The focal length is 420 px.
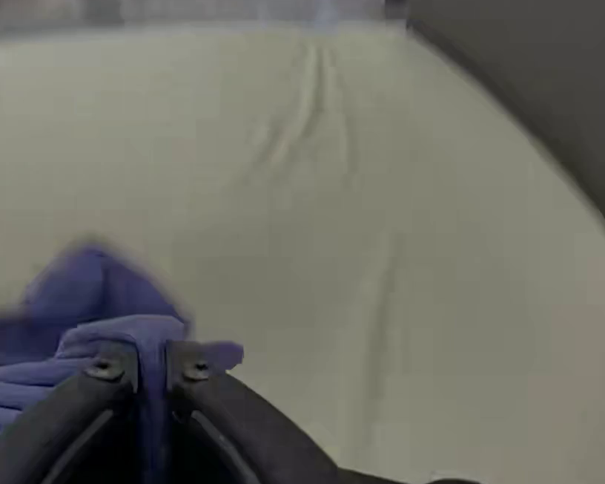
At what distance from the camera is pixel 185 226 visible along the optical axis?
0.44 m

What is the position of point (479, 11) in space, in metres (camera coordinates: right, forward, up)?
(0.376, 0.714, 0.406)

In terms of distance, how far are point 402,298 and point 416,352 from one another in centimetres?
6.0

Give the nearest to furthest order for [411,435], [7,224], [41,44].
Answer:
1. [411,435]
2. [7,224]
3. [41,44]

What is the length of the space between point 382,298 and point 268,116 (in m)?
0.33

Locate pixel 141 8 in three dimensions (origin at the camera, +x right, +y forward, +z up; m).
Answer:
(-0.993, 2.341, 1.545)

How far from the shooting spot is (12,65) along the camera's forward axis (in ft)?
2.09

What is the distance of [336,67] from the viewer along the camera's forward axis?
756 mm

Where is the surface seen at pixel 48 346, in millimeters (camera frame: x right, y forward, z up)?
(-193, 289, -92)

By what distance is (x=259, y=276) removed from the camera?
0.41 metres

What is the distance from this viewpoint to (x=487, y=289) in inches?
17.36

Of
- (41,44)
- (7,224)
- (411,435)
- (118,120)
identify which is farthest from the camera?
(41,44)

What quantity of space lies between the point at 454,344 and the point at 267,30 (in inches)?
29.63

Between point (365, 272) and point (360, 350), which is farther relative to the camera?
point (365, 272)

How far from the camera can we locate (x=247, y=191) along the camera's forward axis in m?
0.49

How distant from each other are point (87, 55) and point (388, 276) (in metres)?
0.69

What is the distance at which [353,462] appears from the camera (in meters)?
0.31

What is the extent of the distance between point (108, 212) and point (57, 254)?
0.08 m

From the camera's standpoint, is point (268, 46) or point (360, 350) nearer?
point (360, 350)

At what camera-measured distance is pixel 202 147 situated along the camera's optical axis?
534mm

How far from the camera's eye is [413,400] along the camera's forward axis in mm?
348

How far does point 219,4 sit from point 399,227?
262.2 centimetres

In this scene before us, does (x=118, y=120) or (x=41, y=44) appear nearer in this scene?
(x=118, y=120)
